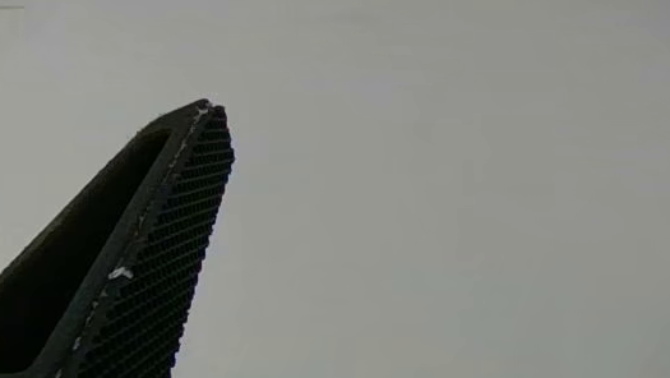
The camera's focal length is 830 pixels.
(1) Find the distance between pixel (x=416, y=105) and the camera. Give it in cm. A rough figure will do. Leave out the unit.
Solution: 37
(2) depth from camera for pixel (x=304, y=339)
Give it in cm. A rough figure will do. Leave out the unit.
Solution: 28
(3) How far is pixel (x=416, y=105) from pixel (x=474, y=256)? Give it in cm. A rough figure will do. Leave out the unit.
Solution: 10
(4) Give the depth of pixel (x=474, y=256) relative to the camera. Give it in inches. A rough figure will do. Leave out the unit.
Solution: 12
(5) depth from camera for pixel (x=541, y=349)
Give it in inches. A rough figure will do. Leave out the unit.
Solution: 10
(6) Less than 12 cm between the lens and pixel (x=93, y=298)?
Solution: yes
